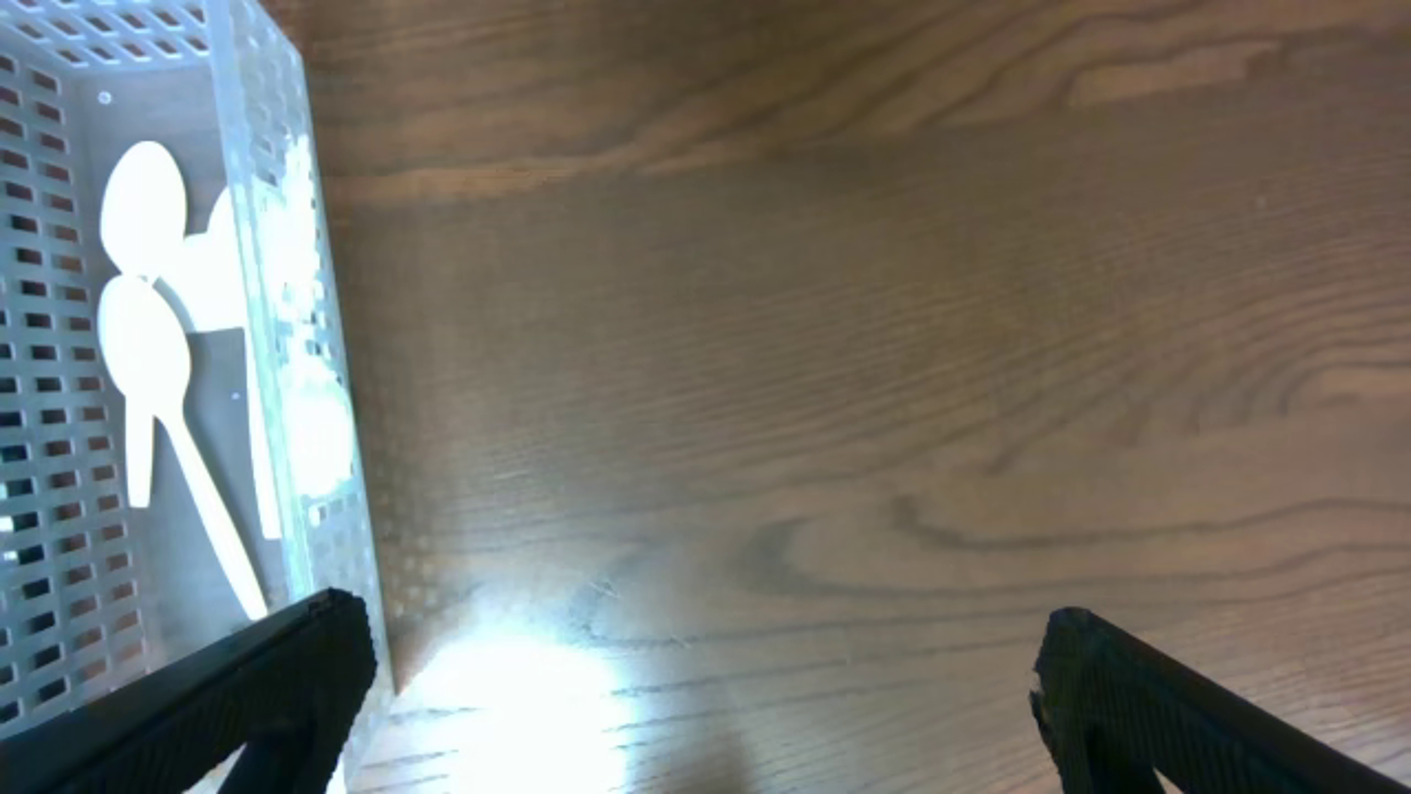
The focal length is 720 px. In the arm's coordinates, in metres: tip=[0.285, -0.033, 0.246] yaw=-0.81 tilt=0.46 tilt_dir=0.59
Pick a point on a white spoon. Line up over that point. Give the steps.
White spoon: pixel (144, 197)
Where the gripper would land: (657, 478)
Offset right in the picture ≈ -0.239 m
Offset up in the picture ≈ 0.131 m
Picture right, in the arm's axes = (cos(yaw), sin(yaw)) = (cos(-0.81), sin(-0.81)) = (0.689, -0.724)
Picture up, in the arm's axes = (-sin(yaw), cos(yaw)) = (0.724, 0.689)
Move = offset right × picture right + offset up × picture up = -0.239 × (0.689, -0.724) + 0.131 × (0.724, 0.689) = (-0.070, 0.263) m
Target = tip + move = (0.285, -0.033) + (-0.070, 0.263) = (0.215, 0.230) m
Length of the move = √((-0.070)² + 0.263²) = 0.272 m
Lined up before the move (within 0.02 m)? 0.272 ≥ 0.02, so no
